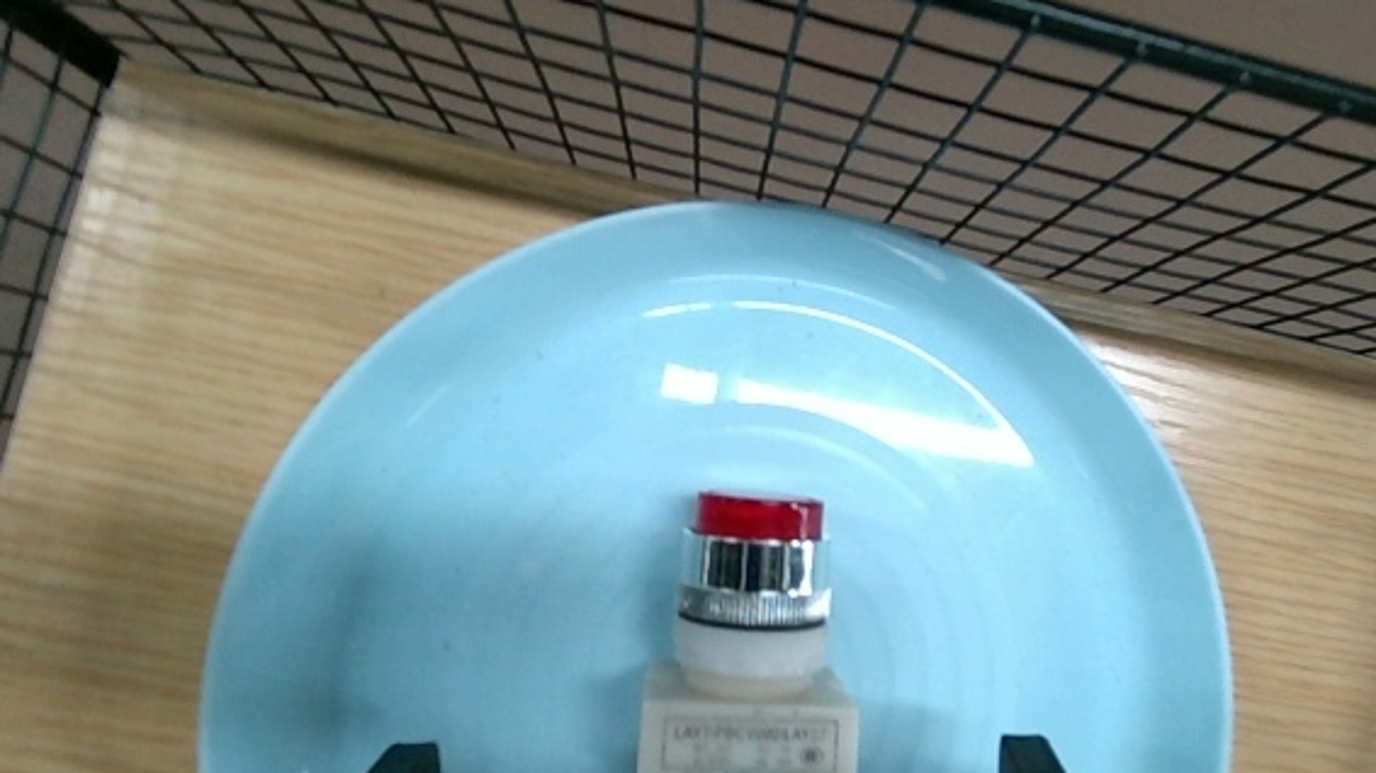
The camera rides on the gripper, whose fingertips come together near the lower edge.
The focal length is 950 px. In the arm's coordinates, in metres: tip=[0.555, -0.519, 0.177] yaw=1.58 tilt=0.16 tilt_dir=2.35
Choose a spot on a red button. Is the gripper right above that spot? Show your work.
Red button: at (742, 516)
Going straight down, the gripper lands at: (726, 760)
Offset right in the picture ≈ 0.004 m
Offset up in the picture ≈ 0.042 m
Picture right, in the arm's axes = (cos(yaw), sin(yaw)) = (cos(1.58), sin(1.58)) = (-0.009, 1.000)
Picture up, in the arm's axes = (-sin(yaw), cos(yaw)) = (-1.000, -0.009)
Move = offset right × picture right + offset up × picture up = 0.004 × (-0.009, 1.000) + 0.042 × (-1.000, -0.009) = (-0.042, 0.004) m
Target = tip + move = (0.555, -0.519) + (-0.042, 0.004) = (0.513, -0.515) m
Length of the move = √((-0.042)² + 0.004²) = 0.042 m
Lined up (within 0.02 m)? 0.042 ≥ 0.02, so no
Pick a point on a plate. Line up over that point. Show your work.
Plate: at (450, 574)
Going straight down, the gripper lands at: (726, 760)
Offset right in the picture ≈ -0.051 m
Offset up in the picture ≈ 0.030 m
Picture right, in the arm's axes = (cos(yaw), sin(yaw)) = (cos(1.58), sin(1.58)) = (-0.009, 1.000)
Picture up, in the arm's axes = (-sin(yaw), cos(yaw)) = (-1.000, -0.009)
Move = offset right × picture right + offset up × picture up = -0.051 × (-0.009, 1.000) + 0.030 × (-1.000, -0.009) = (-0.030, -0.051) m
Target = tip + move = (0.555, -0.519) + (-0.030, -0.051) = (0.525, -0.570) m
Length of the move = √((-0.030)² + (-0.051)²) = 0.059 m
Lined up before the move (within 0.02 m)? 0.059 ≥ 0.02, so no
